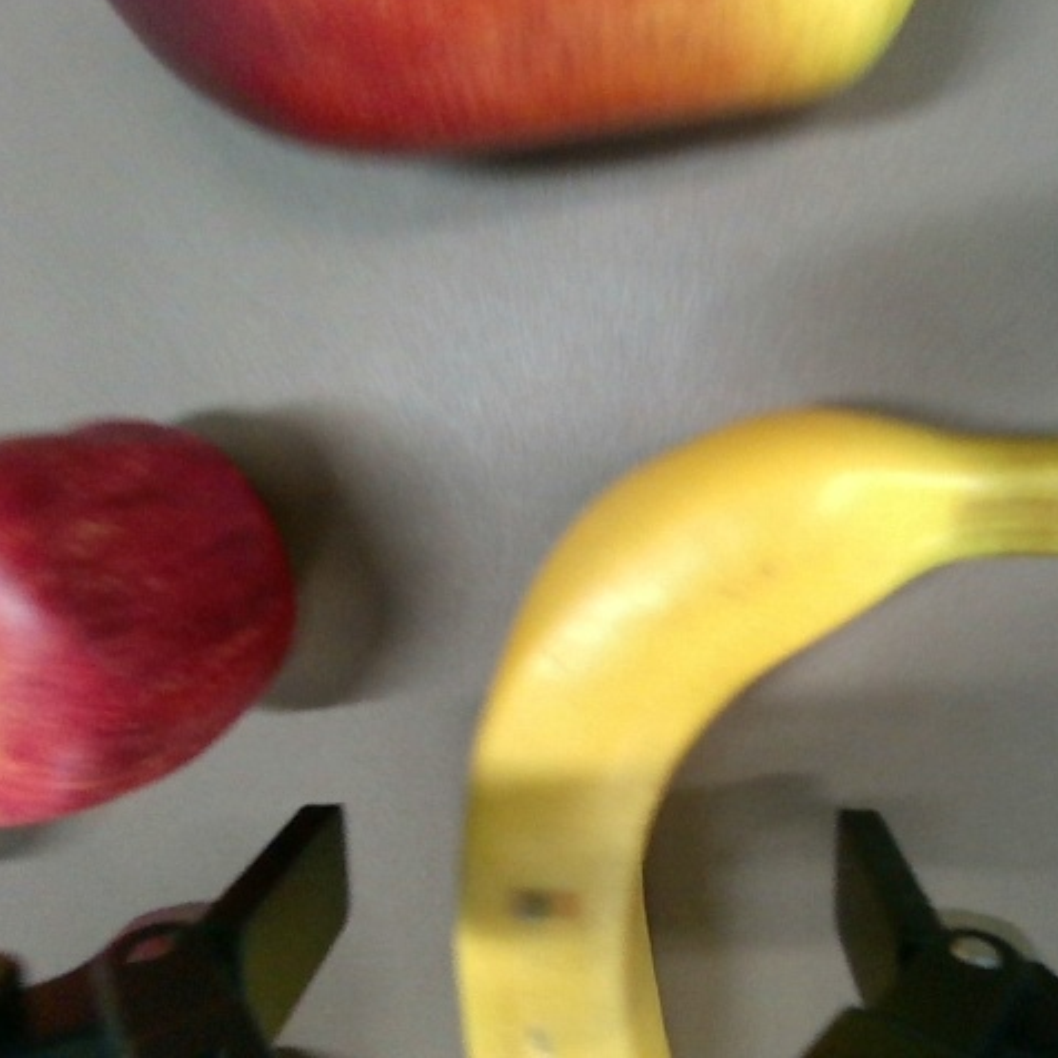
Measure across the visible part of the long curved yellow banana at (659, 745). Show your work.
Actual size ~ 11.9 cm
Edge pixels: (458, 966), (945, 432)
Size in the image = sqrt((945 - 458)**2 + (966 - 432)**2) = 723 px
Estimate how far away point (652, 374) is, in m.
0.155
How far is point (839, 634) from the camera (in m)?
0.157
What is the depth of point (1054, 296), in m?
0.135
